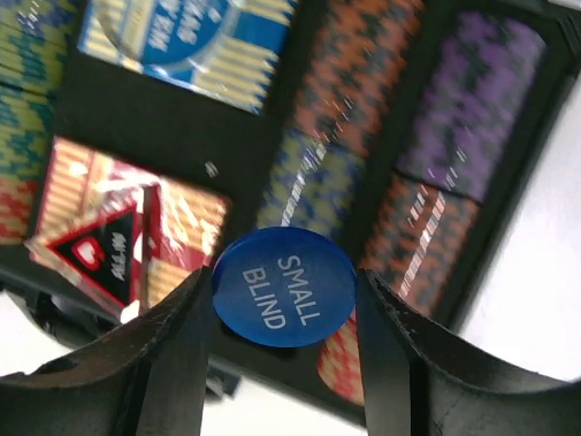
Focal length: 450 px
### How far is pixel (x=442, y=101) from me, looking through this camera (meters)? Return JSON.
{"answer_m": 0.179}

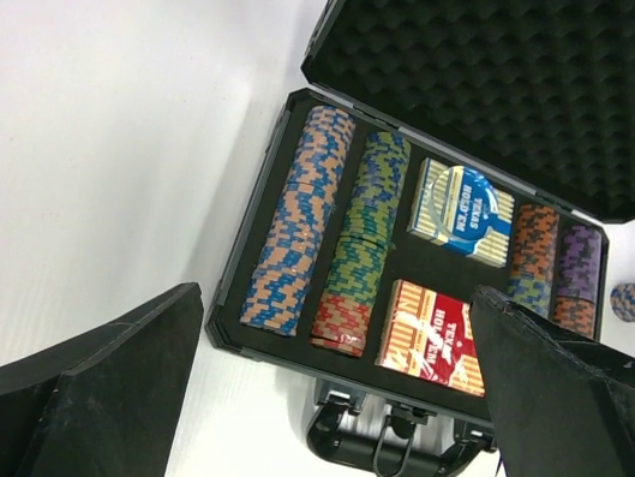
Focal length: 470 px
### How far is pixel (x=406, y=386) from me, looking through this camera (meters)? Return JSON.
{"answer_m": 0.341}

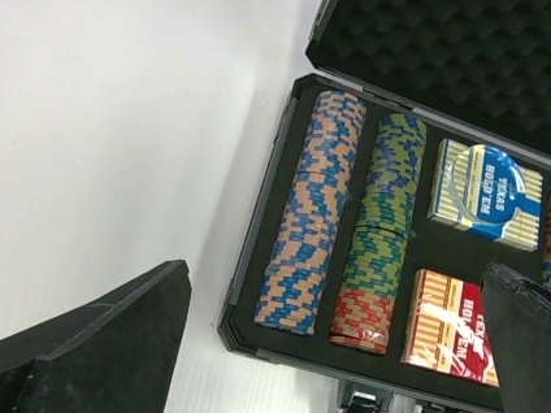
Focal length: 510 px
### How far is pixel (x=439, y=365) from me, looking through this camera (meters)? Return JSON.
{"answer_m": 0.327}

